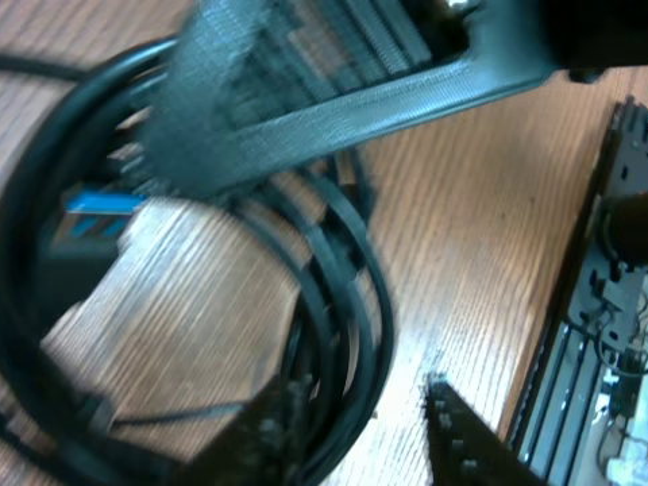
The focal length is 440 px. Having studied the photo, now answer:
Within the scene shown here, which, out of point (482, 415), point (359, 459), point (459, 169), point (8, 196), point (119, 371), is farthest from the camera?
point (459, 169)

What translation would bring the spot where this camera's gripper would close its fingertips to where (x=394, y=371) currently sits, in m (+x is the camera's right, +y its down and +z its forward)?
(0.044, 0.061, 0.223)

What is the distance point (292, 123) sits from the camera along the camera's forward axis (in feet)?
0.26

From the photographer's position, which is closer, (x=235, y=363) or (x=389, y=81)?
(x=389, y=81)

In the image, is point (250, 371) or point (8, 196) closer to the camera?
point (8, 196)

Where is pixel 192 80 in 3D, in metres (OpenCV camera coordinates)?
(-0.022, -0.027, 0.076)

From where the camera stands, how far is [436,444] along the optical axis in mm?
82

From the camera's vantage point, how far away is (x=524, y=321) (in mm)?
356

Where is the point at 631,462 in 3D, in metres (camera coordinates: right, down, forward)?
(1.088, 0.780, 1.440)

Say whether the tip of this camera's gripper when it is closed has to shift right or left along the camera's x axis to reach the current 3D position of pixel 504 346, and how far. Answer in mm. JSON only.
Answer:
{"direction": "right", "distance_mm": 140}

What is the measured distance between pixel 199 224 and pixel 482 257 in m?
0.22

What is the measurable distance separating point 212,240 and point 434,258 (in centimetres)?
16.6

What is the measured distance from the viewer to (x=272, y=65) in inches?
3.14

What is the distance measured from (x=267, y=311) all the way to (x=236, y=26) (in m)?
0.24

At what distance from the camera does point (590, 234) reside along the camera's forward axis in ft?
1.18

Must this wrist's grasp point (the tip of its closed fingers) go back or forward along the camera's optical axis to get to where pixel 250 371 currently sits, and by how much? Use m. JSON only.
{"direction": "forward", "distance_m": 0.197}

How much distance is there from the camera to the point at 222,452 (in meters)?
0.06

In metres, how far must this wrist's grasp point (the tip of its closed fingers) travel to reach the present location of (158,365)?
0.22

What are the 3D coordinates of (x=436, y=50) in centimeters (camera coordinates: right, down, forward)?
(2.3, -3.8, 8.5)

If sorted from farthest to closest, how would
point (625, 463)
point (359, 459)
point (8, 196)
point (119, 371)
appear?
point (625, 463) > point (359, 459) > point (119, 371) > point (8, 196)

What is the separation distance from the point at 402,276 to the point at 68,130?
0.903ft

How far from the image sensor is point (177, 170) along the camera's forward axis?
0.08 metres

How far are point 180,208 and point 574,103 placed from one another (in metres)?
0.38

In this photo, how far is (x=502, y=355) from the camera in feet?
1.13

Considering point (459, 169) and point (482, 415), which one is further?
point (459, 169)

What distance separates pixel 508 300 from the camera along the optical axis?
0.35 m

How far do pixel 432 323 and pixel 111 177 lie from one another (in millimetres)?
286
